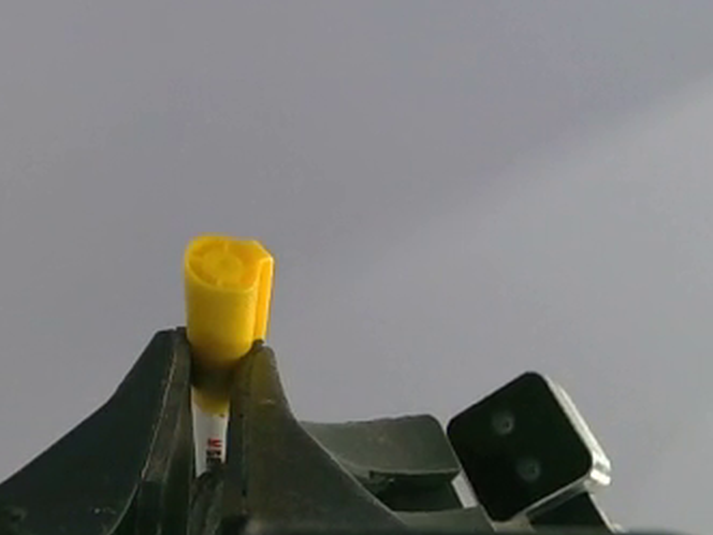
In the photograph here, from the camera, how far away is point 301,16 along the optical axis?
741 mm

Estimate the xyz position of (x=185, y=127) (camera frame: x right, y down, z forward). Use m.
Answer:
(-0.149, -0.121, 0.719)

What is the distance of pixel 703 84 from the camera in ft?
2.558

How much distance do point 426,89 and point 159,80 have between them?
0.233 meters

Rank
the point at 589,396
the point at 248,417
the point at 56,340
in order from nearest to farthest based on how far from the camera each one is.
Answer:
the point at 248,417, the point at 56,340, the point at 589,396

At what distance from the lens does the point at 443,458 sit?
0.270 meters

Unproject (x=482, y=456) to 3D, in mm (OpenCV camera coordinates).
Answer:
(43, 66, 301)

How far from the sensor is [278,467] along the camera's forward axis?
0.089 metres

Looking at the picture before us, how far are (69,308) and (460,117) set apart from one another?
0.377 m

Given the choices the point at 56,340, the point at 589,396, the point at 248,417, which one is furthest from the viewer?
the point at 589,396

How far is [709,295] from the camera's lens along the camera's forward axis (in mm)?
761

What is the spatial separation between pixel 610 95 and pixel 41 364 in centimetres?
54.6

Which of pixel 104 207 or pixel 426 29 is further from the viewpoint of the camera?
pixel 426 29

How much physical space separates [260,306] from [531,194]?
2.110 ft

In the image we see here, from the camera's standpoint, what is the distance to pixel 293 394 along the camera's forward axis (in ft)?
2.345

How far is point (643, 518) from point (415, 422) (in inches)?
21.13

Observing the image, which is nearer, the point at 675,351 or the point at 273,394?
the point at 273,394

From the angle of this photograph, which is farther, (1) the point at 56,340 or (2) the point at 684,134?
(2) the point at 684,134

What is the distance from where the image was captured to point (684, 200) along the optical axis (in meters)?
0.767

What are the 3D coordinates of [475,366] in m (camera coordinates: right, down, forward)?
(0.098, 0.084, 0.733)

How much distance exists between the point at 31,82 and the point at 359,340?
363mm

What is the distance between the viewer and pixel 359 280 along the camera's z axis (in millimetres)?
728

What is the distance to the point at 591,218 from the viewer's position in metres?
0.756
